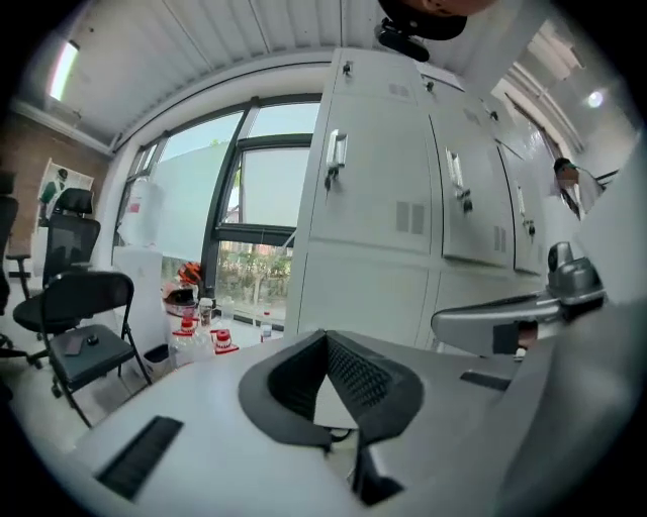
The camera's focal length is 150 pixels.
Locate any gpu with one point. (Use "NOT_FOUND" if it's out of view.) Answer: NOT_FOUND
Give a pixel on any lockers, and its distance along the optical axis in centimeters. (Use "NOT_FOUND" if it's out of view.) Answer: 374,201, 29.6 centimetres
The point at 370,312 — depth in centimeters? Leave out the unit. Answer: 29.2
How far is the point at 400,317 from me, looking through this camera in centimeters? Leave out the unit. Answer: 28.5
